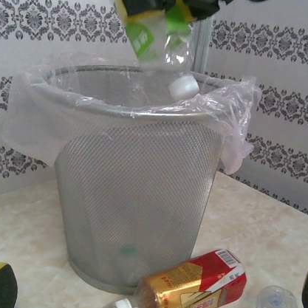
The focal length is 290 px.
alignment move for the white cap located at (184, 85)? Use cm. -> right 2.8cm, then up 1.8cm
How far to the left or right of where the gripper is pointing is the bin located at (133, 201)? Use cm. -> left 2.9cm
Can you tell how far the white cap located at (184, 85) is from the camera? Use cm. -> 32.5cm
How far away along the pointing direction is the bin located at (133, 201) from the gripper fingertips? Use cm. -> 21.5cm
